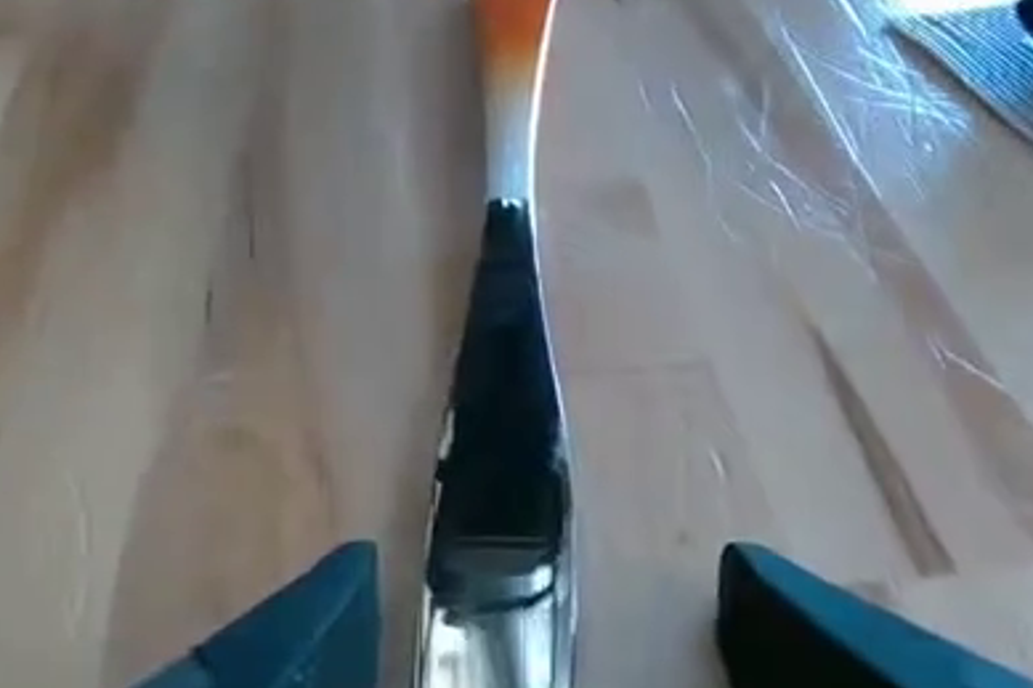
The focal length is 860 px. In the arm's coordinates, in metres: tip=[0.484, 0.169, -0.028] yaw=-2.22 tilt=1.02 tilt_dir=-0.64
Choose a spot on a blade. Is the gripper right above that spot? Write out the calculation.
Blade: at (495, 466)
Spot straight below the gripper: (564, 586)
Gap right in the image: about -0.009 m
Gap up in the image: about 0.017 m
Image right, in the arm's axes = (cos(yaw), sin(yaw)) = (cos(-2.22), sin(-2.22)) = (-0.605, -0.797)
Image up, in the arm's axes = (-sin(yaw), cos(yaw)) = (0.797, -0.605)
Move = gap right * image right + gap up * image up = -0.009 * (-0.605, -0.797) + 0.017 * (0.797, -0.605) = (0.019, -0.003) m
Goal = tip + move = (0.484, 0.169) + (0.019, -0.003) = (0.503, 0.166) m
Distance to move = sqrt(0.019^2 + (-0.003)^2) = 0.019 m
Lined up (within 0.02 m)? 0.019 < 0.02, so yes
